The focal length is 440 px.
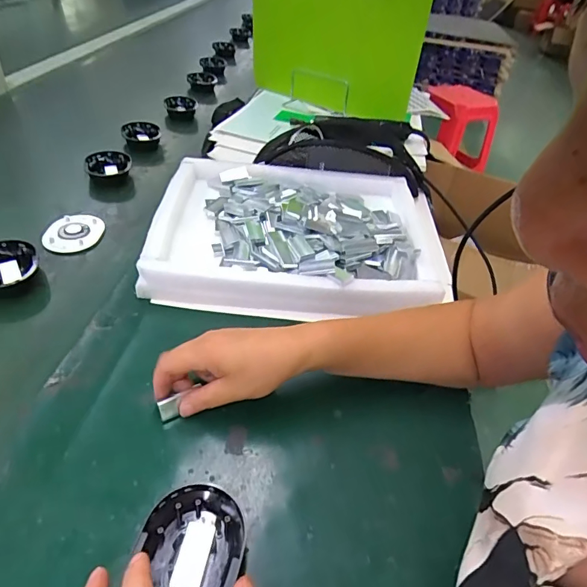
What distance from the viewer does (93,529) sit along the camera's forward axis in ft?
1.05

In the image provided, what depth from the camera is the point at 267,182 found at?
67.2 cm

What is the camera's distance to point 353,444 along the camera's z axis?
398 mm

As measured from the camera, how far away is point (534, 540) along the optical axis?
0.22 meters

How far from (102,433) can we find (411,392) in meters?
0.30

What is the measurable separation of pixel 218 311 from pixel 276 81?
798mm

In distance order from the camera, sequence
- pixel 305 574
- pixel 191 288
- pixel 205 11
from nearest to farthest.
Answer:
pixel 305 574 → pixel 191 288 → pixel 205 11

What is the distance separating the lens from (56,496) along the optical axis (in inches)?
13.30

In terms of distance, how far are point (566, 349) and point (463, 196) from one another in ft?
4.20

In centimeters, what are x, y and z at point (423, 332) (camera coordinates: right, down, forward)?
(12.3, 3.7, 41.3)

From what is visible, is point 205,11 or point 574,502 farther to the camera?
point 205,11

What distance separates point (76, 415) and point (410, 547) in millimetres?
300

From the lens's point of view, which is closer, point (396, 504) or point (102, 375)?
point (396, 504)

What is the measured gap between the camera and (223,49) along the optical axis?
1.29 meters

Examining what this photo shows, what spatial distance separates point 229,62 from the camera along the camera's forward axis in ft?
4.08

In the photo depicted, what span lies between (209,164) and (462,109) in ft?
5.65

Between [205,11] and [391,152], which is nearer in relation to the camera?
[391,152]

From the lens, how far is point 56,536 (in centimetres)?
31.6

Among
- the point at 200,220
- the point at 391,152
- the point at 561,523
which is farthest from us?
the point at 391,152

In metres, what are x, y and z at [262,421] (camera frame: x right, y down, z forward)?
(-0.029, 0.118, 0.404)

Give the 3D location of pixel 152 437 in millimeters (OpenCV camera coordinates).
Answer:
(-124, 126, 384)

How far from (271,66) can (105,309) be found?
0.80 m

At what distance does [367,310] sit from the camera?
0.51 meters
